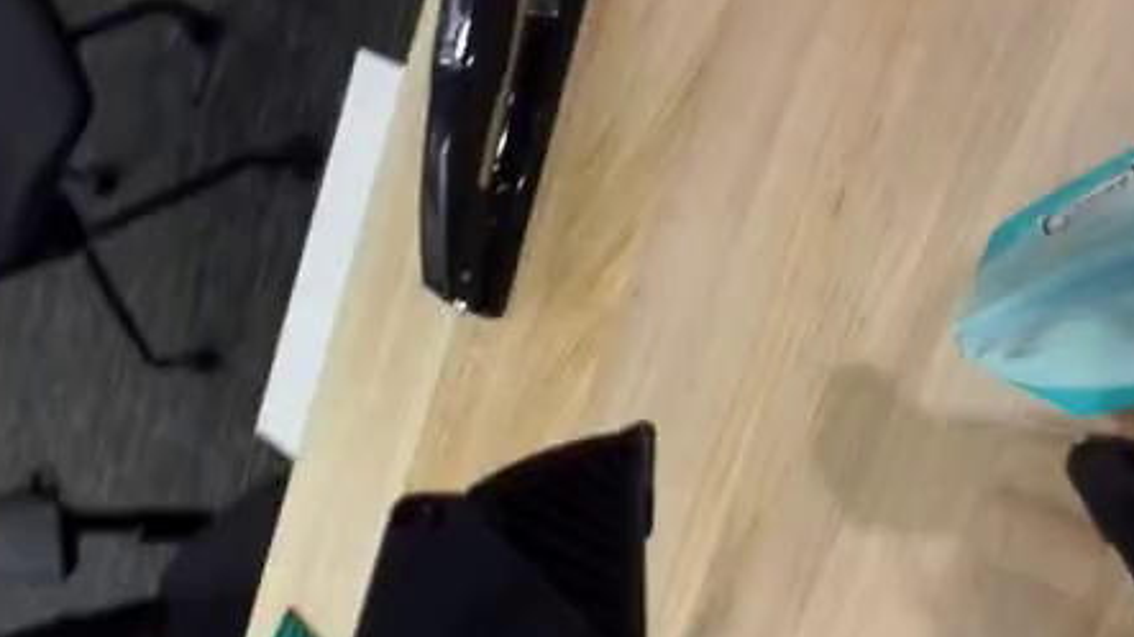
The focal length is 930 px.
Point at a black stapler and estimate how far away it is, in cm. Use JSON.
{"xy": [492, 106], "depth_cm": 42.8}
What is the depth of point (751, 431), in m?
0.404
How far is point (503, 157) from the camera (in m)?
0.450
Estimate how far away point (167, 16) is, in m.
2.004
